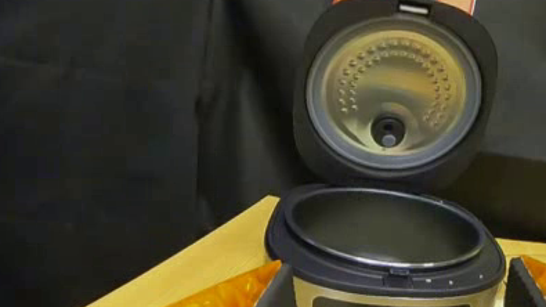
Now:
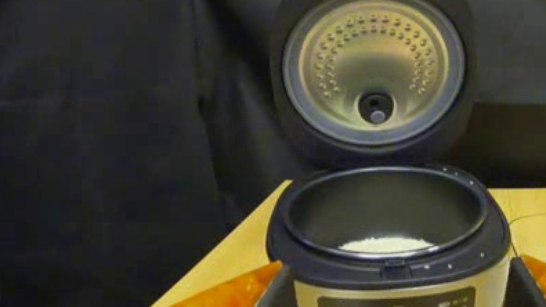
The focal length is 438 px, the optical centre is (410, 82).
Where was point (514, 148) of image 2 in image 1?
[501, 199]
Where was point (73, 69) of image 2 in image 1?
[81, 45]
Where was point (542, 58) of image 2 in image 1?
[543, 117]
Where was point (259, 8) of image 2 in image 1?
[277, 23]
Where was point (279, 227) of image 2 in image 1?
[281, 227]
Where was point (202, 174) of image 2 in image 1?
[183, 174]
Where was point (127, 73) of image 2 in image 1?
[132, 61]
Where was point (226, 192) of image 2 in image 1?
[202, 197]
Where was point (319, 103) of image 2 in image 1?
[335, 118]
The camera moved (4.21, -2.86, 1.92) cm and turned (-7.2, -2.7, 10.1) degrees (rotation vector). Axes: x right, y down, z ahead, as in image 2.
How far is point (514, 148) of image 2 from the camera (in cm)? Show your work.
Same point in image 1: (501, 199)
Lens distortion: too large to triangulate
Depth by eye: about 75.3 cm
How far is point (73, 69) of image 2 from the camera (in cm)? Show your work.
Same point in image 1: (81, 45)
Lens distortion: too large to triangulate
Depth by eye: about 66.4 cm
